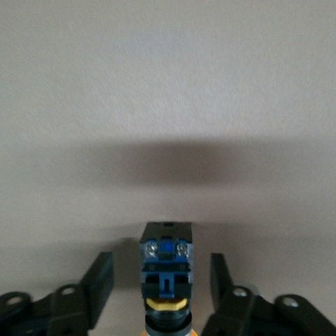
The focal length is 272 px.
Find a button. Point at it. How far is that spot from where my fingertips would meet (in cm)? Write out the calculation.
Where the fingertips would meet: at (163, 267), depth: about 16.4 cm
Button: at (166, 269), depth: about 14.7 cm
Ahead = object depth - fingertip depth = 14.7 - 16.4 = -1.7 cm
Right of the fingertips: about 0.3 cm
Down from the fingertips: about -0.5 cm
Straight-line distance = sqrt(ahead^2 + right^2 + down^2) = sqrt((-1.7)^2 + 0.3^2 + (-0.5)^2) = 1.8 cm
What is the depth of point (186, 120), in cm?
16.9
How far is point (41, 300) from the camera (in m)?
0.115
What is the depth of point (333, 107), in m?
0.166
